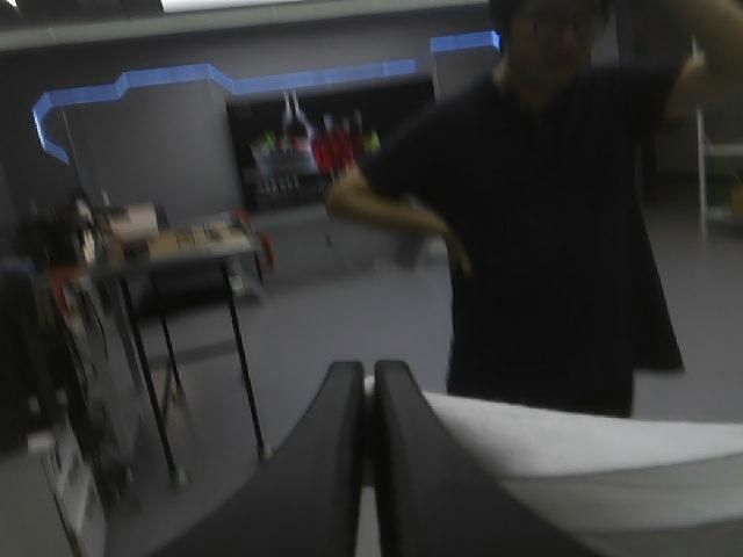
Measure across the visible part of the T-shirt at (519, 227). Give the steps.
Real size ≈ 46.5 cm
Edges: (518, 100), (522, 382)
Size in pixels = √((522 − 518)² + (382 − 100)²) = 282 px
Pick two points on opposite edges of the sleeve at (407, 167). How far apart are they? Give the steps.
Real size ≈ 14.5 cm
Edges: (377, 191), (445, 137)
Size in pixels = √((445 − 377)² + (191 − 137)²) = 87 px
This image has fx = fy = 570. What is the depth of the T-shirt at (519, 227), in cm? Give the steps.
Distance from the camera = focal length × real size / size in pixels = 570 × 46.5 / 282 = 94.0 cm
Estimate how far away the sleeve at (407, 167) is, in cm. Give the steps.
Distance from the camera = focal length × real size / size in pixels = 570 × 14.5 / 87 = 95.0 cm
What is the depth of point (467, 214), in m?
0.940
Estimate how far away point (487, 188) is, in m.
0.916
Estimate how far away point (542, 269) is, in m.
0.923
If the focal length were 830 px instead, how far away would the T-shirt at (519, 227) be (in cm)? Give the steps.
Distance from the camera = focal length × real size / size in pixels = 830 × 46.5 / 282 = 136.9 cm
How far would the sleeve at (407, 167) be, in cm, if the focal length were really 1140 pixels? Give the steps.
Distance from the camera = focal length × real size / size in pixels = 1140 × 14.5 / 87 = 190.0 cm
